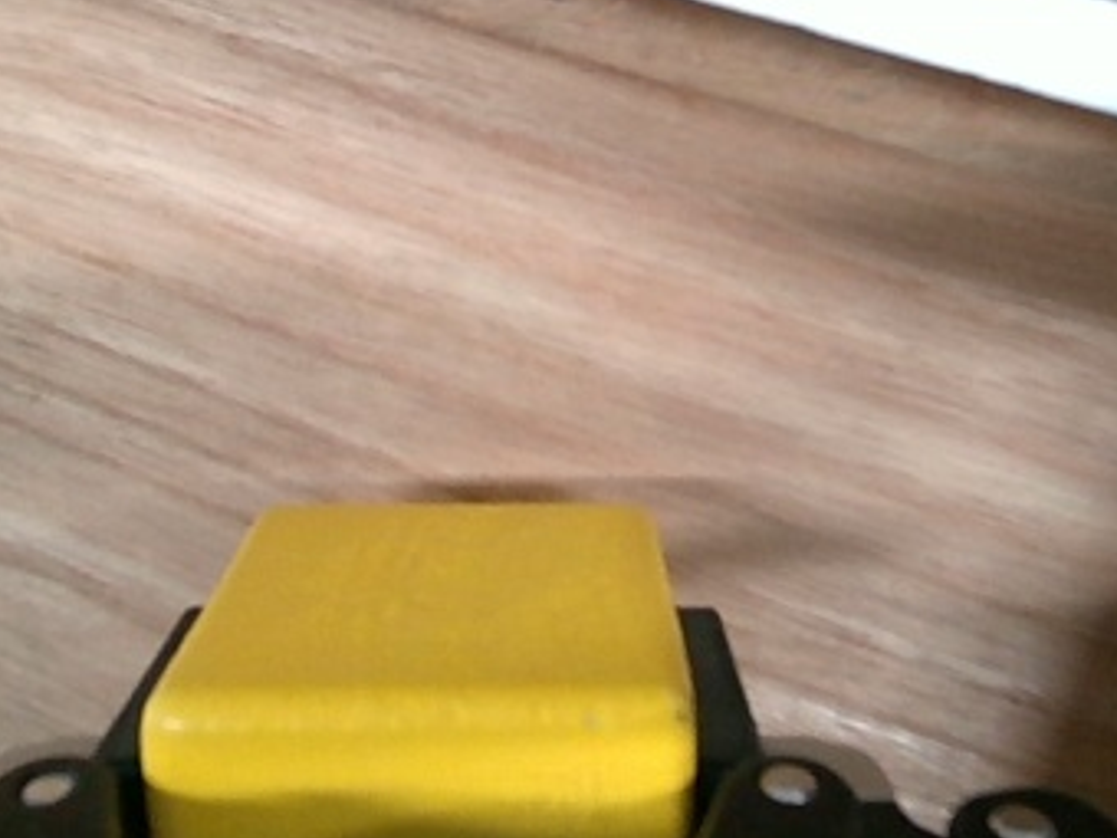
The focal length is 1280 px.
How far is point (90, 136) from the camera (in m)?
0.19
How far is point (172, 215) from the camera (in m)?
0.19
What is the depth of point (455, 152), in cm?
18.1
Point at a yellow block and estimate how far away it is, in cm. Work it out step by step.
Pixel: (422, 727)
Endpoints: (146, 764), (694, 764)
Size in the image = 694 − 146 = 548 px
Real size ≈ 4.8 cm
Distance from the camera = focal length × real size ÷ size in the image = 1280 × 4.8 ÷ 548 = 11.2 cm
